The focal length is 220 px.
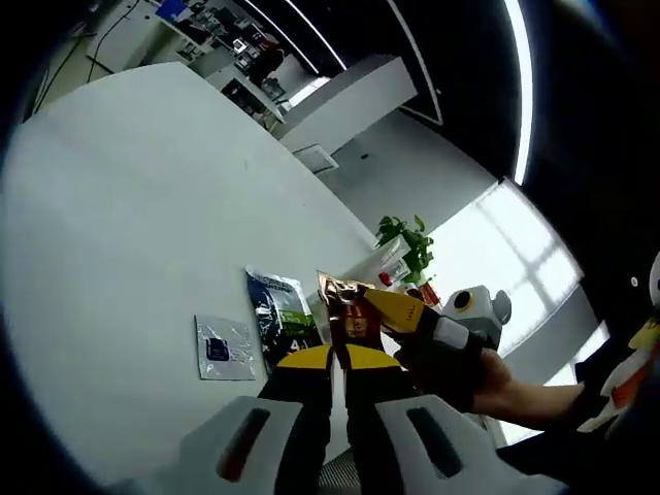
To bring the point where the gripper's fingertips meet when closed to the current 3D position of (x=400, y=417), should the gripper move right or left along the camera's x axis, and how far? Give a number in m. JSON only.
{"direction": "right", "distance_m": 0.023}

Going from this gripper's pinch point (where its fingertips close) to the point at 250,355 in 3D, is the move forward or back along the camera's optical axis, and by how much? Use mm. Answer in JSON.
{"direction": "forward", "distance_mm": 72}

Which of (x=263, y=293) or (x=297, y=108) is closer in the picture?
(x=263, y=293)

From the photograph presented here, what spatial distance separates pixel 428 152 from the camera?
114.19 inches

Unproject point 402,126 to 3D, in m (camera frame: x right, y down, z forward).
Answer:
(1.194, -2.112, 3.279)

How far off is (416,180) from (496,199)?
119.0cm

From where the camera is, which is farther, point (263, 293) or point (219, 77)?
point (219, 77)

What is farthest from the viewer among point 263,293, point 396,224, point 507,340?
point 507,340

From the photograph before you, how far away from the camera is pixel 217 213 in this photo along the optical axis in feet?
0.958

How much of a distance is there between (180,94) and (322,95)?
2688 mm

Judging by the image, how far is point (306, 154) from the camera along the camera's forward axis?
1243mm

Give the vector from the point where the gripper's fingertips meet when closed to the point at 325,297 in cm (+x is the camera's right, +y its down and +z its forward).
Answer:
(-0.4, -1.3, 3.3)

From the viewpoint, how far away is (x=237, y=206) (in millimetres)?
353

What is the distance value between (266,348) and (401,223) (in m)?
1.030

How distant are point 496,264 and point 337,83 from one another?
3.133 meters

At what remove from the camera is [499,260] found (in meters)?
2.031

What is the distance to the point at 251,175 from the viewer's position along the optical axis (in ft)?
1.571

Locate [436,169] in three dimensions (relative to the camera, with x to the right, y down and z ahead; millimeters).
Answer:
(1468, -1108, 2755)

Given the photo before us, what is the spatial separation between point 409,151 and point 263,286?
3417 mm

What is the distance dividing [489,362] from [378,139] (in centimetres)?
382.7

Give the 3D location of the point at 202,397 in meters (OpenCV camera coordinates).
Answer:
(-0.109, 0.124, 0.122)

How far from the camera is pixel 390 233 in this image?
44.80 inches

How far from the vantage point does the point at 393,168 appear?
3085mm

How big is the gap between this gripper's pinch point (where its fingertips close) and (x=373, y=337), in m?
0.044

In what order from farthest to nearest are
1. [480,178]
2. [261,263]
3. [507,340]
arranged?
1. [480,178]
2. [507,340]
3. [261,263]

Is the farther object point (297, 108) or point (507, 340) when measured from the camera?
point (297, 108)

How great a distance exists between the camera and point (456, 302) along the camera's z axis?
0.223 metres
